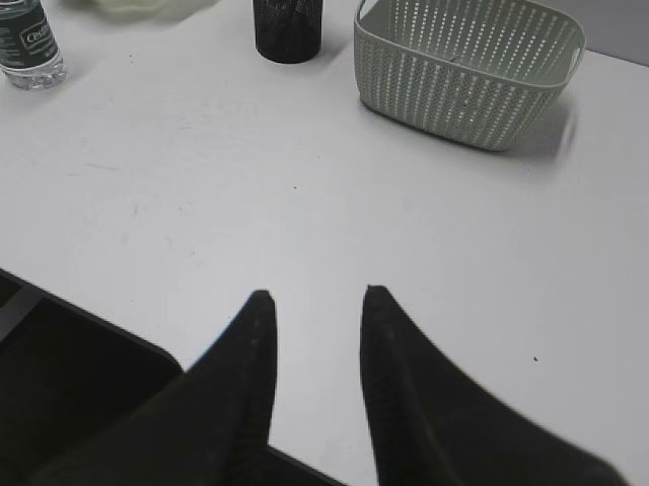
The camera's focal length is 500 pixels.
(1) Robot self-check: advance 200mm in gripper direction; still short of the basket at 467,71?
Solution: yes
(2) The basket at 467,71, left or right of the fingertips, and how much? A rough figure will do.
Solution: 5in right
